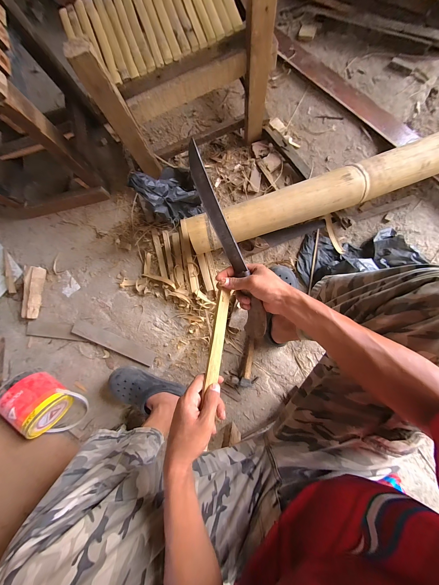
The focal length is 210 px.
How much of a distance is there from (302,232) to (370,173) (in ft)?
0.791

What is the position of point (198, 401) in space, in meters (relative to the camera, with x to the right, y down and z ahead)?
(-0.034, 0.177, 0.341)

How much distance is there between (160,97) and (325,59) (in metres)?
0.709

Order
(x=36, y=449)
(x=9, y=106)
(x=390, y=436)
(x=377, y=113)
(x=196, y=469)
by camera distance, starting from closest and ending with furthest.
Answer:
(x=390, y=436) < (x=196, y=469) < (x=9, y=106) < (x=36, y=449) < (x=377, y=113)

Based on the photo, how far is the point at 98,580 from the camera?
28.7 centimetres

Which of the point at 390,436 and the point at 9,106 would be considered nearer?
the point at 390,436

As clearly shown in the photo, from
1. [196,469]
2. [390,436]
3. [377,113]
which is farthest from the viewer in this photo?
[377,113]

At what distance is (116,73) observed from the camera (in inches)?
20.56

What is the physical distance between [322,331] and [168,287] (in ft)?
1.824

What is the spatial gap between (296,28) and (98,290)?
1285 millimetres

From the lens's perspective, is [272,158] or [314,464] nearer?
[314,464]

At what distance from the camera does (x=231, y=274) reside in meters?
0.397

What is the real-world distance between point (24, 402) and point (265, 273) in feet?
2.664

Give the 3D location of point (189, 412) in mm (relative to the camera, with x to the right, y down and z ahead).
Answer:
(-45, 180, 317)

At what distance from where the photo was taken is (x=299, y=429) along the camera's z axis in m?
0.379

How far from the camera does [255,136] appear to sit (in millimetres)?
758

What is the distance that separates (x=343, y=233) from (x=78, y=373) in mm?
1101

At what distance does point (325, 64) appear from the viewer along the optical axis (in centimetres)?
79.3

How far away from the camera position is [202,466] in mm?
401

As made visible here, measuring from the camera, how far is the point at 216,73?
0.560 metres

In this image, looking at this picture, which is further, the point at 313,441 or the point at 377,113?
the point at 377,113

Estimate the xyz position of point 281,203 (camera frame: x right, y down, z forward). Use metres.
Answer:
(0.181, -0.261, 0.618)

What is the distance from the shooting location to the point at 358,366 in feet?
1.002
